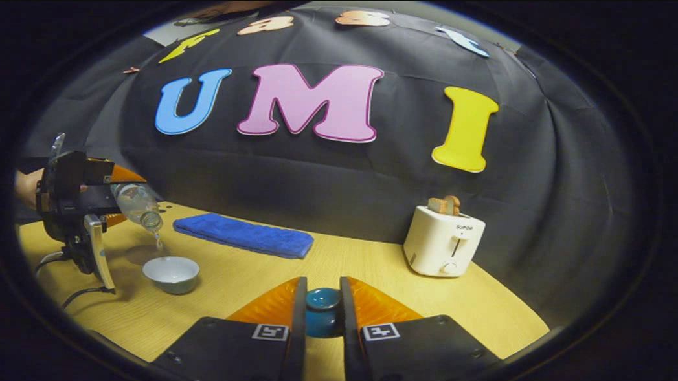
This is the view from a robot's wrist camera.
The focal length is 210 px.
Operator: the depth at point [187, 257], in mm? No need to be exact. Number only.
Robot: 292
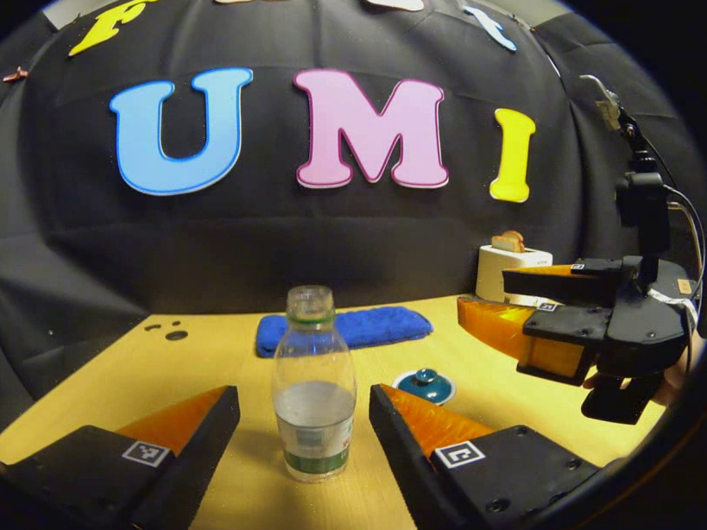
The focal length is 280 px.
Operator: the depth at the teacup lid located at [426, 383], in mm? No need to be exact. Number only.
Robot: 302
